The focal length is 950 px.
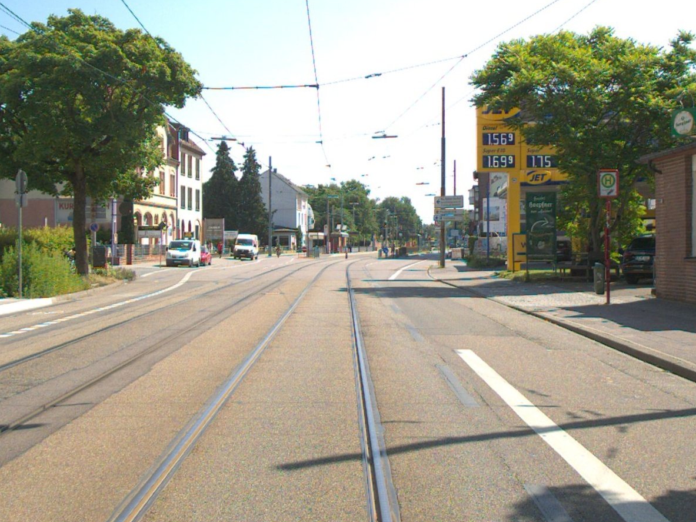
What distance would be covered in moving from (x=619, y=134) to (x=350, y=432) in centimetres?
2647

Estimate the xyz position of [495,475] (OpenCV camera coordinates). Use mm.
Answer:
(995, 1378, 6429)

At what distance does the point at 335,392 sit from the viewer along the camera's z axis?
10.0 metres

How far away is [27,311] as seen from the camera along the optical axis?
25.1m

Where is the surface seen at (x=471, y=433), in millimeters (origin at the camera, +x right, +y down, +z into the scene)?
(1030, 1371, 7938)

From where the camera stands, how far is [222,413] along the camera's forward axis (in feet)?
30.0

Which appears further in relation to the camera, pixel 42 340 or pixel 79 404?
pixel 42 340

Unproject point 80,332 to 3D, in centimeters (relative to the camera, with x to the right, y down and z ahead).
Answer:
(-498, 127, 1785)

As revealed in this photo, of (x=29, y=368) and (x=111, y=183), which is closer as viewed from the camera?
(x=29, y=368)

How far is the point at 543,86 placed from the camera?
3153cm

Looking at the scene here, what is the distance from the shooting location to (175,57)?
1369 inches

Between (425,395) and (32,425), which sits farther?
(425,395)

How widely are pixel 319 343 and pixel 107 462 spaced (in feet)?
27.5

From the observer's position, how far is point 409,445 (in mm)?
7435

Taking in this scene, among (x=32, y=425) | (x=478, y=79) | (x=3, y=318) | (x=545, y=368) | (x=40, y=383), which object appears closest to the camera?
(x=32, y=425)

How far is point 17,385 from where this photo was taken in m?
11.0

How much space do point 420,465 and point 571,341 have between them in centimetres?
943

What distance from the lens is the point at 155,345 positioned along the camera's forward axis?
15.2 meters

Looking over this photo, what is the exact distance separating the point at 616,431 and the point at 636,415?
2.97 ft

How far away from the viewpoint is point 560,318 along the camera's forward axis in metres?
19.4

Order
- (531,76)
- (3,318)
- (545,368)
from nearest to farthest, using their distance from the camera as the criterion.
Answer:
(545,368), (3,318), (531,76)

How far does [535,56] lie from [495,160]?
9.45 m

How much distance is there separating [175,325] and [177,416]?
10347 mm
